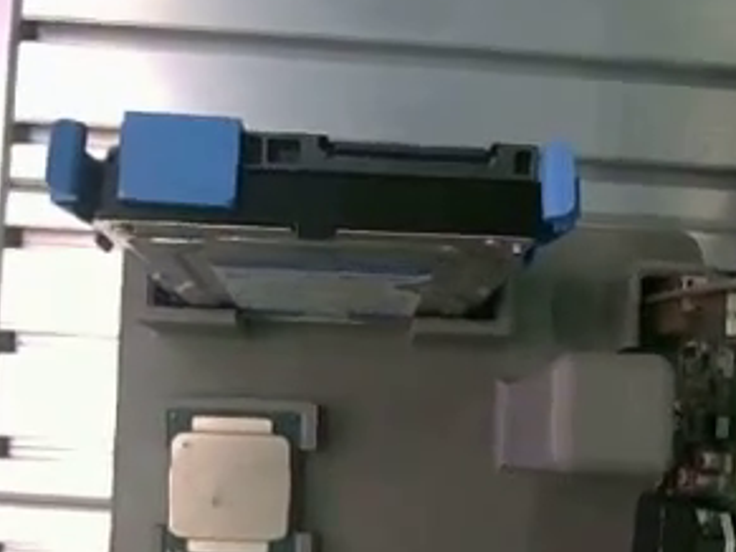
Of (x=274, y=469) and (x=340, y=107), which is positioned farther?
(x=340, y=107)

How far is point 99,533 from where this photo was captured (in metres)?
0.366

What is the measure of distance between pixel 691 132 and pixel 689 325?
0.105m

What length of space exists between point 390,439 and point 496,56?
156mm

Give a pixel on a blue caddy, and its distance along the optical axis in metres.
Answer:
(317,203), 0.229 metres

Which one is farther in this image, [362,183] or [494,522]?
[494,522]

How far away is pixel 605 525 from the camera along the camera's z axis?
0.361 m

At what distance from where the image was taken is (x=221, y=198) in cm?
22.4

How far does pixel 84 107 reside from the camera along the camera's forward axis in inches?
15.47

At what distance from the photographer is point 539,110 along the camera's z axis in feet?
1.308

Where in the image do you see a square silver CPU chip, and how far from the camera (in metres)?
(236, 482), 0.349 metres

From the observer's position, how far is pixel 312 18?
40.2cm

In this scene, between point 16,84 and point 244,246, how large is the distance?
19.6cm

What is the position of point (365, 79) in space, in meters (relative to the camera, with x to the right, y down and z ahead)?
(-0.001, -0.074, 0.399)

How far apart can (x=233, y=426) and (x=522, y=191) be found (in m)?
0.167

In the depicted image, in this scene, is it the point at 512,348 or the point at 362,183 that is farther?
the point at 512,348

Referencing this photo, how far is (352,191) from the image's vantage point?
9.05 inches

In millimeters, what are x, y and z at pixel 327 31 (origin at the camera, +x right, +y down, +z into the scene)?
(-16, -93, 402)

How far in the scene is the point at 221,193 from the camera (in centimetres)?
22.4
